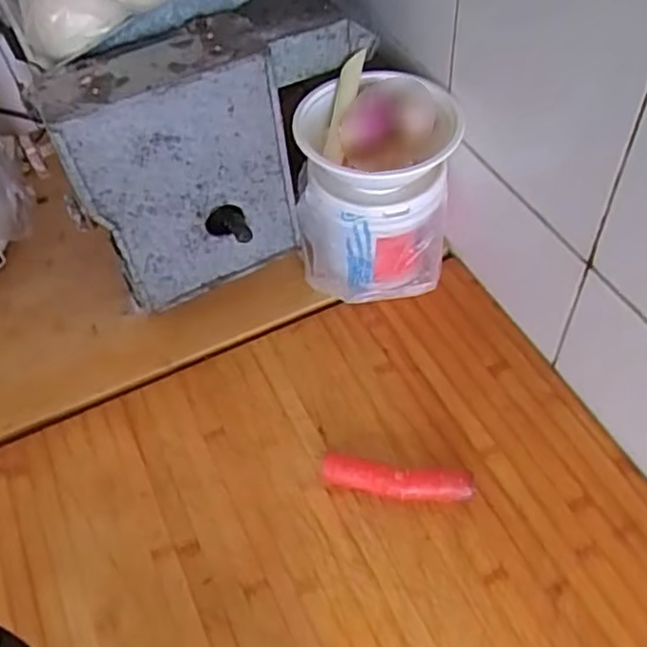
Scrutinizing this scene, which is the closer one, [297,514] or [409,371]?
[297,514]

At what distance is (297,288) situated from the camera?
69.6 centimetres

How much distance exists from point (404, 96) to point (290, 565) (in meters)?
0.411

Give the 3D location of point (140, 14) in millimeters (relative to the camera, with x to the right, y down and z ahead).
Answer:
(-139, -236, 529)

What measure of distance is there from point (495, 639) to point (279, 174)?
415mm

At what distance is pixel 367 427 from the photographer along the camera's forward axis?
61.2cm

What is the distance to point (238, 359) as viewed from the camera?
26.18 inches

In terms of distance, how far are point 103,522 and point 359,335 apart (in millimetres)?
282

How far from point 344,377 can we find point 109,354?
0.746 feet

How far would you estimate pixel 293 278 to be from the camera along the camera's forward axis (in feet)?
2.279

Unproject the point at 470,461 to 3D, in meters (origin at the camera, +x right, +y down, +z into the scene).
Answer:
(0.126, 0.117, 0.590)

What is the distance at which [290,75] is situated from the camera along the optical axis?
0.615 m

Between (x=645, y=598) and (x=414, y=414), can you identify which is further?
(x=414, y=414)

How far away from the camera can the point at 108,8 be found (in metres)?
0.506

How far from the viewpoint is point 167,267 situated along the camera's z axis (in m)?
0.631

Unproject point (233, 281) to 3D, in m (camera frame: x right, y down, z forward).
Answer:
(-0.089, -0.042, 0.681)

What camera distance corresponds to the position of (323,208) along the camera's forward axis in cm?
62.4

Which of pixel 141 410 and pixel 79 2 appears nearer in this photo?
pixel 79 2

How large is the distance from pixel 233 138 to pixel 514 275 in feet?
1.020

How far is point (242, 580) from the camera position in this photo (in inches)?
21.32

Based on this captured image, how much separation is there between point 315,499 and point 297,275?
229 mm
